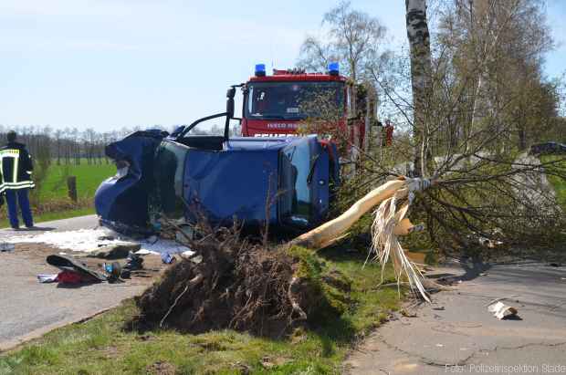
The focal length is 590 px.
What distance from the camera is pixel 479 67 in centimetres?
837

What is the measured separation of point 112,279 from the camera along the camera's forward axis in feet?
22.8

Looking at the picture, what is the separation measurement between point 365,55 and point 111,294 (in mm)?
29429

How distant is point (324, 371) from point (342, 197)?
5195 mm

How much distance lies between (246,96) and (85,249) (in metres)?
4.62

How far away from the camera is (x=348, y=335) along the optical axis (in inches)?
188

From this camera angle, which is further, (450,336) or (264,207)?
(264,207)

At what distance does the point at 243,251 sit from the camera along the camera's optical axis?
5270mm

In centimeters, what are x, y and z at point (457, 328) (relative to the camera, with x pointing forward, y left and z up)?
(505, -151, -121)

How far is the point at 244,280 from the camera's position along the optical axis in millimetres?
5055

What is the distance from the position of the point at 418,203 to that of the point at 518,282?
2.12m

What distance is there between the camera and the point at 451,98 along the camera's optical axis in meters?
8.52

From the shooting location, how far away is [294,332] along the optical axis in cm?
474

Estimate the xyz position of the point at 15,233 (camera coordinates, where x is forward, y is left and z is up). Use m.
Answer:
(11.35, 5.19, -0.88)

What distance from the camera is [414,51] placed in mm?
9648

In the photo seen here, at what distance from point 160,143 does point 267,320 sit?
5440mm

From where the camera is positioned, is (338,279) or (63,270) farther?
(63,270)

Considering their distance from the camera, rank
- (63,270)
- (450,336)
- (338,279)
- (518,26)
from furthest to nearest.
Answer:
(518,26) > (63,270) > (338,279) > (450,336)

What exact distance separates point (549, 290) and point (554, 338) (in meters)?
1.78

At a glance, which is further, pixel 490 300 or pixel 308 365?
pixel 490 300

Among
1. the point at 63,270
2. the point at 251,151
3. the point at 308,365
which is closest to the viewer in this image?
the point at 308,365

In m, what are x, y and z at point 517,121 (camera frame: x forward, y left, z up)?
(8.46, -3.38, 0.95)

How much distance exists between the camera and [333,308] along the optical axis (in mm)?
5016
